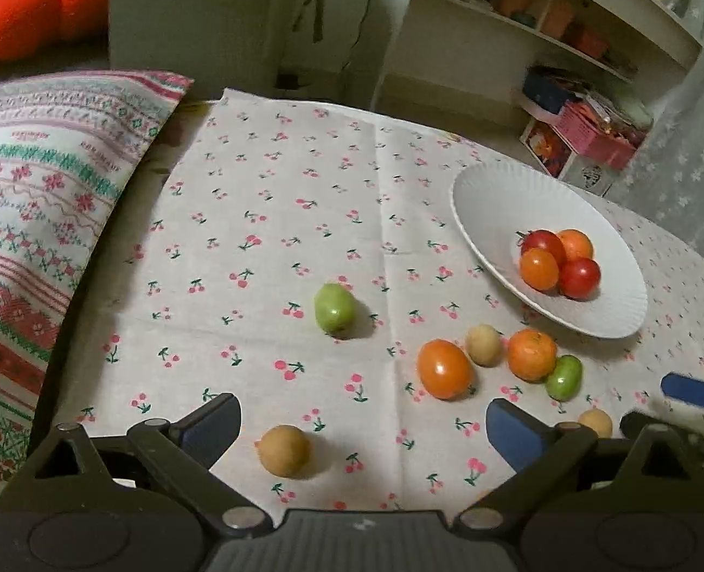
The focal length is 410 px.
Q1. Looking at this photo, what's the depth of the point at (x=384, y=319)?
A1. 27.4 cm

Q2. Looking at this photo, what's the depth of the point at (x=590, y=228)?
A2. 36.6 cm

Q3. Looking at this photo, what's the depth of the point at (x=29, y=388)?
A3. 15.0 cm

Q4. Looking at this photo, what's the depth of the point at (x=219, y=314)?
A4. 24.6 cm

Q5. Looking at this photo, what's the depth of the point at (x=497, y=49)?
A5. 118.0 cm

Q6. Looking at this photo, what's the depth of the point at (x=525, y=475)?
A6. 6.8 cm

